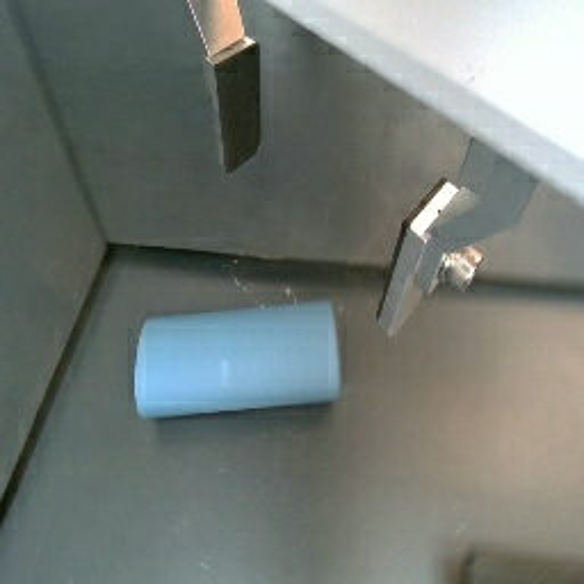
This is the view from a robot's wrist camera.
From where this photo was taken, how far away is point [450, 206]? (Unit: centimetres) Just the number. 10.4
From where this photo was taken, how far away is point [131, 293]? (Unit: centimetres) Just the number. 23.1
Which is further into the scene, point [546, 455] or point [420, 306]? point [420, 306]
Compute the depth of point [357, 224] in camera coordinates. (Unit: centimetres) Just the number. 21.8
